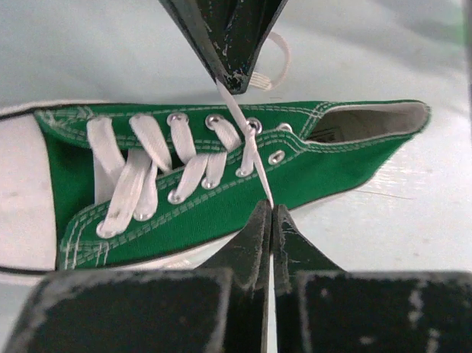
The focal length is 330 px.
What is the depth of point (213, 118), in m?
0.16
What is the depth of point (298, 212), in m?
0.24
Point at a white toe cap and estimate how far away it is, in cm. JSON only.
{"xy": [2, 192], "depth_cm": 15.1}
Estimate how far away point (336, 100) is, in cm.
27.0
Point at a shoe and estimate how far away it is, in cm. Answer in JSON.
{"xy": [62, 206], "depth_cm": 15.1}
